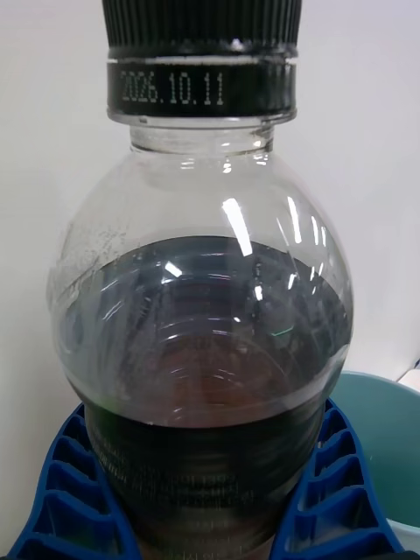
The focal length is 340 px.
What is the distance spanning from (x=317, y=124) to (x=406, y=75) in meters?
0.11

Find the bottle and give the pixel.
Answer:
(206, 332)

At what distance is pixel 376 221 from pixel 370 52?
6.66 inches

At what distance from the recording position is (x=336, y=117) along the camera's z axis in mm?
273

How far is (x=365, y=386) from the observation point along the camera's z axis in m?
0.36

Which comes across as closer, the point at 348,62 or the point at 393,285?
the point at 348,62

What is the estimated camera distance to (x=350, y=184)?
1.046 ft

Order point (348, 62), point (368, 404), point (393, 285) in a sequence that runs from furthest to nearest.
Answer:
1. point (393, 285)
2. point (368, 404)
3. point (348, 62)

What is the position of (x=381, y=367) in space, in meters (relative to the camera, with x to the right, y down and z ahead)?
(0.307, 0.153, 0.605)

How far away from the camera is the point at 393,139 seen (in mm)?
329

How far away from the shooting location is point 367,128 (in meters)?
0.30

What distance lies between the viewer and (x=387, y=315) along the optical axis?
1.694ft

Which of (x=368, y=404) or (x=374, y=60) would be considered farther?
(x=368, y=404)

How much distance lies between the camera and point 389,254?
0.43 meters

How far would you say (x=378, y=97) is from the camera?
28.8 cm

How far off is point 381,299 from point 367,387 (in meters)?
0.16

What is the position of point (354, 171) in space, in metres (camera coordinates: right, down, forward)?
(0.134, -0.101, 0.314)

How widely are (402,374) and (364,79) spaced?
647mm
